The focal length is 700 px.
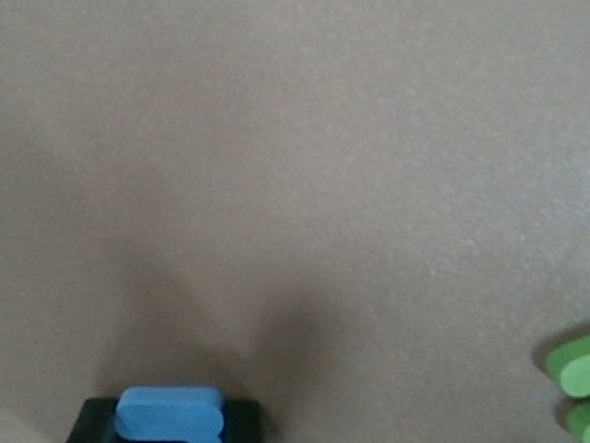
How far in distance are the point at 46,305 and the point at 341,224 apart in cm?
6.6

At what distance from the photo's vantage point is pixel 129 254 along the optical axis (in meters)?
0.15

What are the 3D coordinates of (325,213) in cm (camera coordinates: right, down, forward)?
(0.6, -0.2, 14.7)

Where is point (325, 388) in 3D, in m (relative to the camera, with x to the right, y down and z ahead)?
(0.006, 0.036, 0.155)

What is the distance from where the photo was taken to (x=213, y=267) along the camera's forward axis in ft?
0.49

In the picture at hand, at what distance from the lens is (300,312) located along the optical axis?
15.1cm

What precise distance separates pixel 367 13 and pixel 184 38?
3.6cm

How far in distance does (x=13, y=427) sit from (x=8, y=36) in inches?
3.42

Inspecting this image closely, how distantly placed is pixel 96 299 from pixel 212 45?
2.34 inches

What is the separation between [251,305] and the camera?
0.15m

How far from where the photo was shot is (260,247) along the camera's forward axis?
0.15 metres

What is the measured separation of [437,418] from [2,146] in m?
0.11

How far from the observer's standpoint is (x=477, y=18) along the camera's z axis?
14.0 cm

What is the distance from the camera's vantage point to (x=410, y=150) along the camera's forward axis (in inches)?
5.70

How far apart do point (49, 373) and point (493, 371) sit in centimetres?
9.7

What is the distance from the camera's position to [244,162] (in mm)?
144

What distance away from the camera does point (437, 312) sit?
0.499ft

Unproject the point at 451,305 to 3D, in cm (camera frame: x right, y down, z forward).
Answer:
(3.2, 1.8, 15.2)
